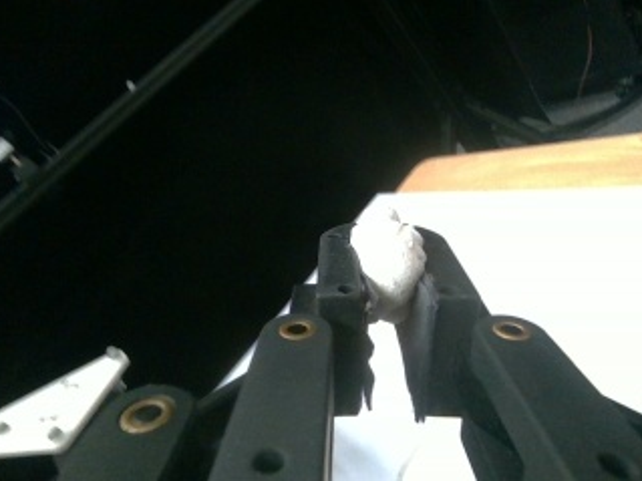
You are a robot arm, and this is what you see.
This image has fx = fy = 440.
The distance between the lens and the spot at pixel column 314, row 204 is 1.218 m.
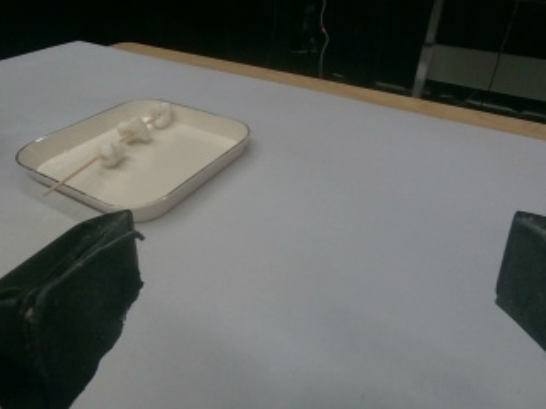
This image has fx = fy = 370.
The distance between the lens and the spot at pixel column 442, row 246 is 0.239 m.
